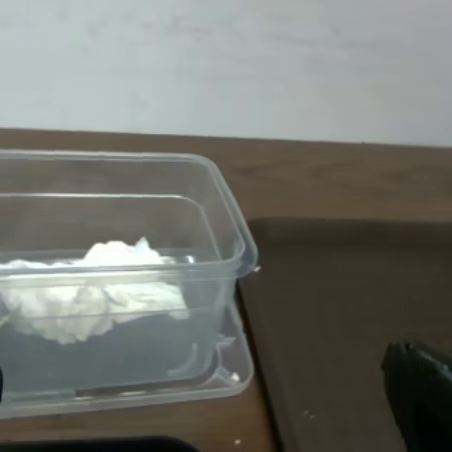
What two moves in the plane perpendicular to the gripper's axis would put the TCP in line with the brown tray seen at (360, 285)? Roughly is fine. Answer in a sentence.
The in-plane displacement from the gripper axis to the brown tray seen at (360, 285) amounts to 146 mm right and 156 mm down.
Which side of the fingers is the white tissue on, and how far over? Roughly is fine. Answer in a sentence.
To be in line with the white tissue, the fingertips should slide 61 mm left.
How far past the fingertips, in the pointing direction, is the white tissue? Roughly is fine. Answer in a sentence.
Ignoring sideways offset, the white tissue is ahead of the fingertips along the tool axis by 110 mm.
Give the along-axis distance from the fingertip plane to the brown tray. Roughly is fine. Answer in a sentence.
For the fingertips to be even with the brown tray, the arm must advance 240 mm.
